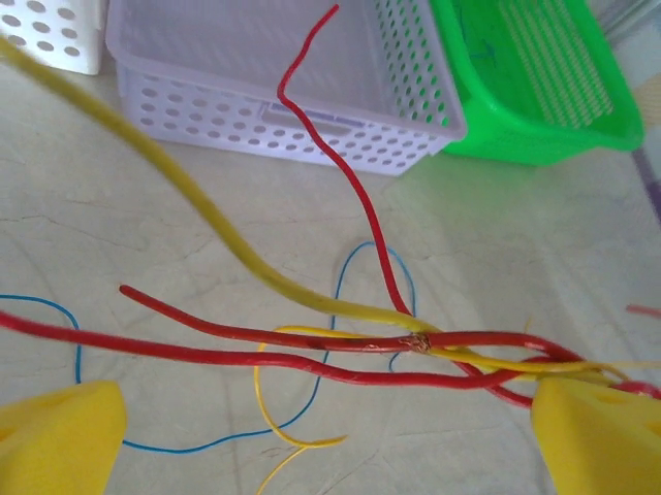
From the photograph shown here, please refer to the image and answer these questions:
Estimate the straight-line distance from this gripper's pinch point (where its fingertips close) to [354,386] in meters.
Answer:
0.206

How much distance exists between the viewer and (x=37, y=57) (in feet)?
0.876

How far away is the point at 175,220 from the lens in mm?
277

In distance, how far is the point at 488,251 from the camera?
40.1 cm

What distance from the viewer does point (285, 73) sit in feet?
1.181

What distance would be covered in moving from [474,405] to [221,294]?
0.220 metres

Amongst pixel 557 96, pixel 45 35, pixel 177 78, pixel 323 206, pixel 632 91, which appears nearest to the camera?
pixel 177 78

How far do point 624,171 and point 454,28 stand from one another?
16.75 inches

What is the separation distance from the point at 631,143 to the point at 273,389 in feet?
1.393

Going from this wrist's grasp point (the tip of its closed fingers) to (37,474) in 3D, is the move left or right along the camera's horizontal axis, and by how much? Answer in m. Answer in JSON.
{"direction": "left", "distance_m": 0.049}

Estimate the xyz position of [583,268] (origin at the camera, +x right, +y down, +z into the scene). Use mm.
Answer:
(295, 23, 460)

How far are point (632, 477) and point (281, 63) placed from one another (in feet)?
1.251

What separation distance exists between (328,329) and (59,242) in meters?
0.182

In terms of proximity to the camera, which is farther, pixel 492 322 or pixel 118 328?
pixel 492 322

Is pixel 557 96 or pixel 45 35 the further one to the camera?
pixel 557 96

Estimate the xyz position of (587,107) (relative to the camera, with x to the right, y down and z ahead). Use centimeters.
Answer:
(31.1, -16.7, 47.5)

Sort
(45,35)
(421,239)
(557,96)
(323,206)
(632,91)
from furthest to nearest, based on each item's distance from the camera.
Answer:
(632,91), (557,96), (421,239), (323,206), (45,35)

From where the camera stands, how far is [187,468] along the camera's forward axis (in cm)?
22.7

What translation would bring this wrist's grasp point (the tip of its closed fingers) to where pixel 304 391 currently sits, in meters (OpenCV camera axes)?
(-0.015, 0.060, 0.179)

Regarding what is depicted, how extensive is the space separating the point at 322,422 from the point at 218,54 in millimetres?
305

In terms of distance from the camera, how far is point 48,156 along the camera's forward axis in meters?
0.257

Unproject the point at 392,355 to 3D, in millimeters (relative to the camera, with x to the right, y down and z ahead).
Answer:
(52, 81, 310)

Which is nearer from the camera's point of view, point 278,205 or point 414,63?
point 278,205

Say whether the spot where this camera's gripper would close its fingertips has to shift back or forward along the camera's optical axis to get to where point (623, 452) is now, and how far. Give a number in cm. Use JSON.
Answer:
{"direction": "back", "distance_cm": 2.6}

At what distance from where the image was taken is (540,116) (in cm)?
51.6

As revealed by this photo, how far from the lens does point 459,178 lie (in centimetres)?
42.2

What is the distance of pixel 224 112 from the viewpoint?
0.265 meters
